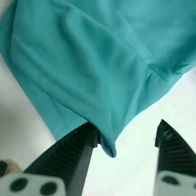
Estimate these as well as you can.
**Question:** How far from the camera would you say the spot at pixel (x=106, y=161) is?
**Answer:** approx. 18.8 cm

**Question:** Looking at this photo, what's the depth of the spot at pixel (x=116, y=129)?
**Answer:** approx. 17.6 cm

**Question:** Is the spot at pixel (x=164, y=62) at less than 30 cm from the camera?
**Answer:** yes

